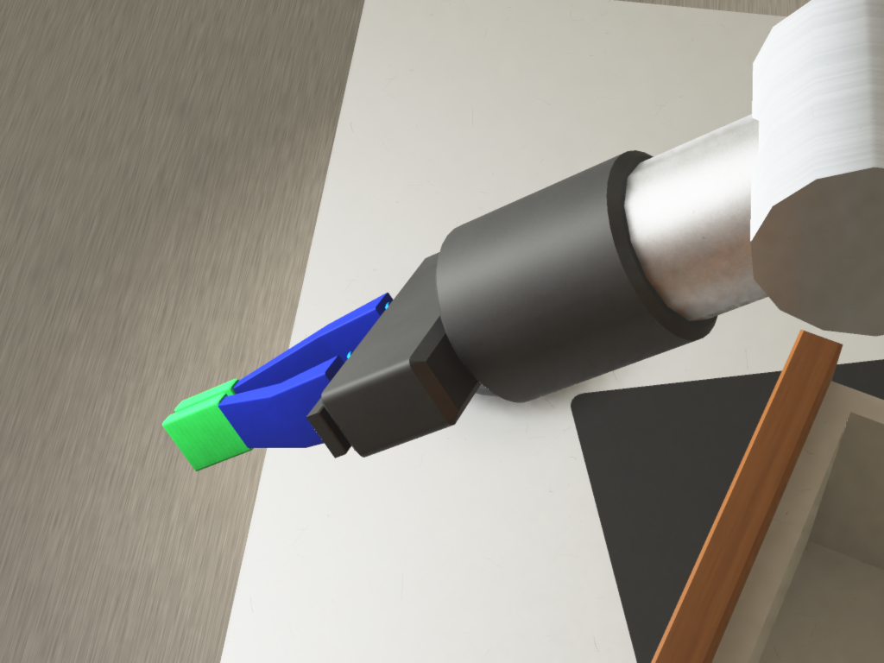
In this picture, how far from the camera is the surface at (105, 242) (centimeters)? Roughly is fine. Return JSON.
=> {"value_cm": 222}
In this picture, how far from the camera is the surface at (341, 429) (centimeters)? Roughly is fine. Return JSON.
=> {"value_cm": 61}
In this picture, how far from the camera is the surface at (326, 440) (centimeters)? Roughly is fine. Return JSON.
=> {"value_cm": 61}
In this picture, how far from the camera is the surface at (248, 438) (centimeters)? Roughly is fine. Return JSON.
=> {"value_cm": 68}
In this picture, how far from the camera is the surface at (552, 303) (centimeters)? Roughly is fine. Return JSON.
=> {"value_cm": 57}
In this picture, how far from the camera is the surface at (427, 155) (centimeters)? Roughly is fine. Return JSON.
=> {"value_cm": 120}
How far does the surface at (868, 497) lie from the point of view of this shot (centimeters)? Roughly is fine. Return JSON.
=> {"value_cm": 51}
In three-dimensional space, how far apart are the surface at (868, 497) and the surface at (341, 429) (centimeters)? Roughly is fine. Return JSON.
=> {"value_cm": 18}
